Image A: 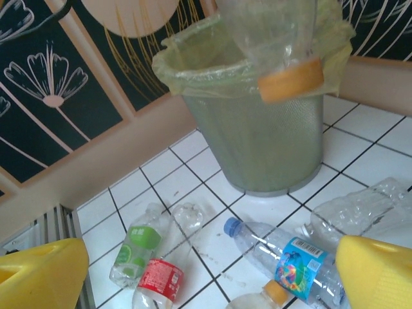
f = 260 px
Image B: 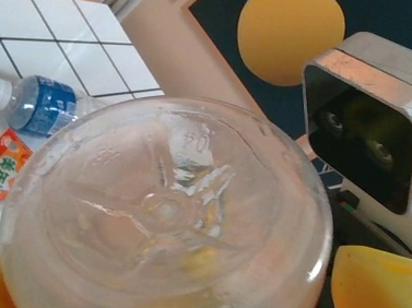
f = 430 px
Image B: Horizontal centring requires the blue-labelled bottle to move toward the right.
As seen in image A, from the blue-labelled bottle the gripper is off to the left.
